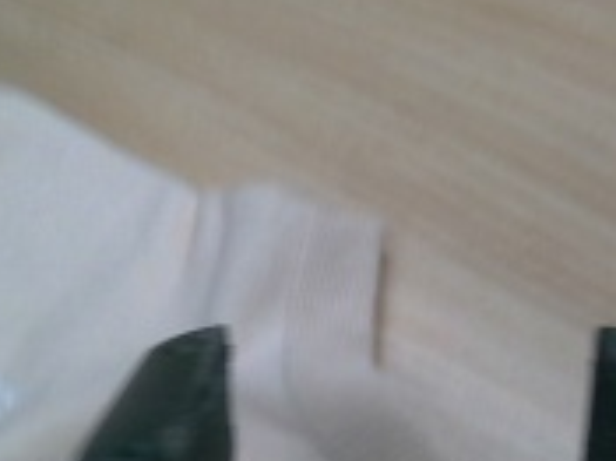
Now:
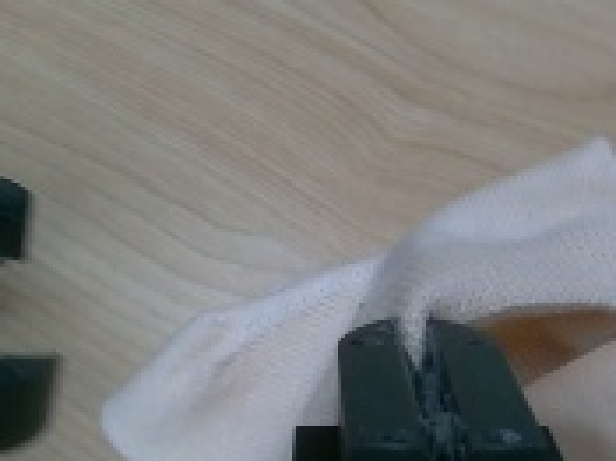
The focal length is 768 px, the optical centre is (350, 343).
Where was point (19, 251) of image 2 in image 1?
moved
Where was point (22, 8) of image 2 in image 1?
out of view
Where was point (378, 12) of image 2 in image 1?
out of view
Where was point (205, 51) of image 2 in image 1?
out of view
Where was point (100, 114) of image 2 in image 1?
out of view
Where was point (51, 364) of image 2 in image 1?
on the gripper
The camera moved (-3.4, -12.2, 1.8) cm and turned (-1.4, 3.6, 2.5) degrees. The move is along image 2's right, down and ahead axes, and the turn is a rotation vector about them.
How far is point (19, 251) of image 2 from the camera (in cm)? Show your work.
Match in image 1: it moved, so can't triangulate
Depth ≈ 21.0 cm
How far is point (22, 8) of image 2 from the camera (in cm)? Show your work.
Match in image 1: out of view, so can't triangulate
Depth ≈ 27.6 cm
